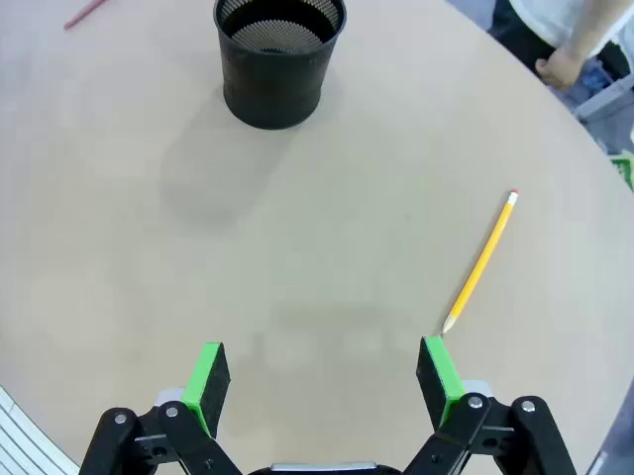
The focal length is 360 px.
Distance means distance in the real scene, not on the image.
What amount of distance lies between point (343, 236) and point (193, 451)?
0.208 m

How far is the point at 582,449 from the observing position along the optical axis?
0.286 meters

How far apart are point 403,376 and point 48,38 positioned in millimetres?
481

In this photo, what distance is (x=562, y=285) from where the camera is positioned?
0.304 m

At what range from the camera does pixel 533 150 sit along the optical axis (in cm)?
32.1

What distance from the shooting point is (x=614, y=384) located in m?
0.304

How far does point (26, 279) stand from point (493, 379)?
41.1cm

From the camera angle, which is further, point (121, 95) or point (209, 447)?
point (121, 95)

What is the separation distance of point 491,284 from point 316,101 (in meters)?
0.215

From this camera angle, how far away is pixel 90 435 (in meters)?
0.220

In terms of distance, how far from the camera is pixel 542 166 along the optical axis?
0.320 meters

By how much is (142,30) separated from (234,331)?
29.2cm

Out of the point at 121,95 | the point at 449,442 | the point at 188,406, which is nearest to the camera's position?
the point at 449,442

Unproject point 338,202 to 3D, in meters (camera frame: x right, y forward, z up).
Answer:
(0.016, 0.278, 0.035)

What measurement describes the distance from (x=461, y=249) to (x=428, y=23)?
24.7 cm

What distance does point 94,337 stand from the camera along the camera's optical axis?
0.765ft

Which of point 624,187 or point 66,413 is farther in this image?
point 624,187

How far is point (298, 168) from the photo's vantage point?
0.277m

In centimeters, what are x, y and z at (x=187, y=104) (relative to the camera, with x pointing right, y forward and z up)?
(-10.8, 27.0, 11.9)

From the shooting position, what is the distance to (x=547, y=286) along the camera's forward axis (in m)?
0.301

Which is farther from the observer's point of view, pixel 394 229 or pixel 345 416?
pixel 394 229

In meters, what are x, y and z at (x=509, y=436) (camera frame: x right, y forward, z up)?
(0.061, 0.093, -0.061)

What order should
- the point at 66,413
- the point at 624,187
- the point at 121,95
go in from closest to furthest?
the point at 66,413 → the point at 121,95 → the point at 624,187
